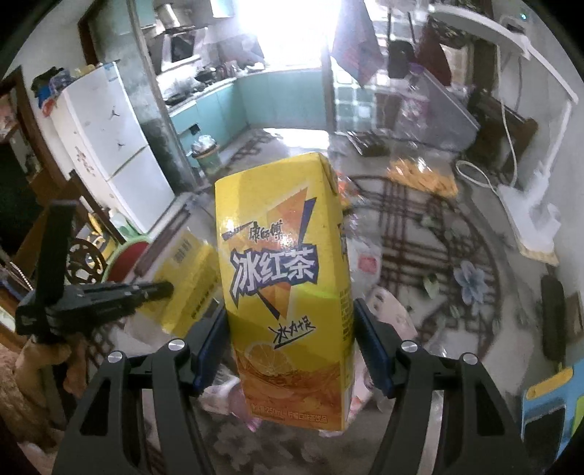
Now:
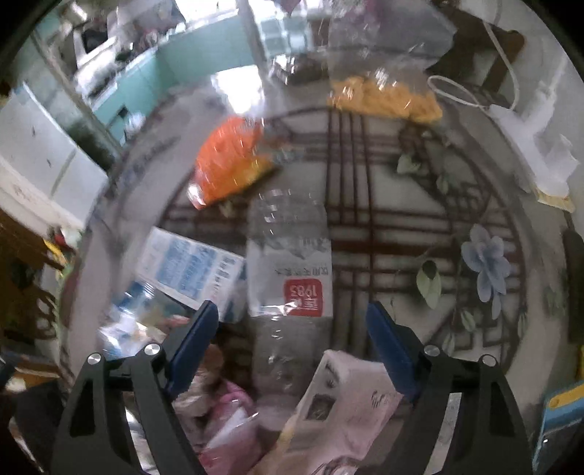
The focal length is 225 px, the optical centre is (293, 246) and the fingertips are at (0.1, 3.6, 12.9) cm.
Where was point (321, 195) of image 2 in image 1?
[375, 229]
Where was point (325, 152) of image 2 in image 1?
[379, 206]
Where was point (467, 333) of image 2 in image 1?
[454, 319]
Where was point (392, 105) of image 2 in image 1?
[425, 183]
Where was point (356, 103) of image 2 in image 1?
[402, 178]
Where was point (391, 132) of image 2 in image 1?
[422, 200]
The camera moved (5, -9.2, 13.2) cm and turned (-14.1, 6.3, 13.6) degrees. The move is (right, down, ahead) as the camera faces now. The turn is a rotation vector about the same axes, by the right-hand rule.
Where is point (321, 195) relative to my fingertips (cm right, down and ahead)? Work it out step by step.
Match in image 1: (375, 229)
Lens distortion: small
With the camera's turn undone = (375, 229) rotated by (14.1, -6.3, -13.6) degrees = (339, 156)
Shift in y = 156 - 195 = -39 px
Pixels from centre = 156 - 246 = -90 px
Depth = (focal length * move down - pixels from centre * move ahead) / shift = (225 * (-9.2) - (-90) * 13.2) / (-39) = (-2070 - (-1188)) / (-39) = -882 / (-39) = 22.6 cm
Right of the camera = (x - centre x) * depth / focal length = (321 - 293) * 22.6 / 225 = 2.8 cm
Down from the camera = (y - centre y) * depth / focal length = (195 - 246) * 22.6 / 225 = -5.1 cm
Offset = (right, down, depth) - fingertips = (2.8, -5.1, 22.6) - (0.1, 3.6, 12.9) = (2.7, -8.7, 9.7) cm
If I closed now, would that point be between the fingertips? no
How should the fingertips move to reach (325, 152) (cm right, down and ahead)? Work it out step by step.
Match in image 1: (379, 206)
Lens distortion: small
With the camera's turn undone = (379, 206) rotated by (14.1, -6.3, -13.6) degrees = (339, 130)
Shift in y = 130 - 152 = -22 px
Pixels from centre = 130 - 246 = -116 px
Depth = (focal length * move down - pixels from centre * move ahead) / shift = (225 * (-9.2) - (-116) * 13.2) / (-22) = (-2070 - (-1531.2)) / (-22) = -538.8 / (-22) = 24.5 cm
Right of the camera: about 3.7 cm
Down from the camera: about -10.9 cm
Offset = (right, down, depth) - fingertips = (3.7, -10.9, 24.5) - (0.1, 3.6, 12.9) = (3.6, -14.5, 11.6) cm
If I closed now, would that point be between the fingertips? no
